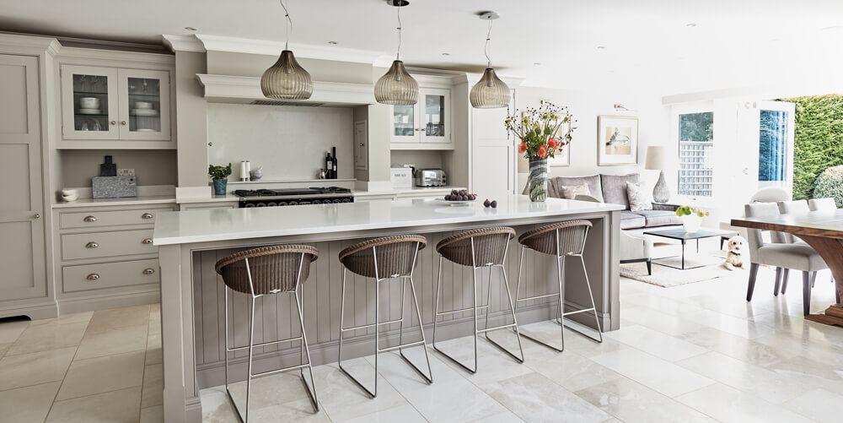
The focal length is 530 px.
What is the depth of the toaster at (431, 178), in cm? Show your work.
Edges: (415, 178), (446, 178)
True span ≈ 36.2 cm
Span in the image = 446 - 415 = 31 px
Distance from the camera = focal length * true span / span in the image = 530 * 36.2 / 31 = 618.9 cm
